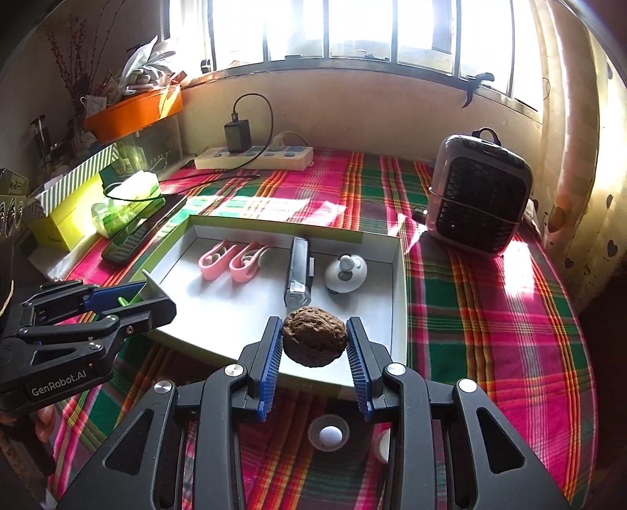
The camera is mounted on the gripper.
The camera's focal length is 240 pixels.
[INFO] the walnut width estimate (inches): 1
[INFO] the plaid cloth located at (497,323) distance from the walnut located at (314,335) (inches): 8
[INFO] distance from camera to the plaid cloth (inches): 7
[INFO] camera range to the walnut (inches): 4
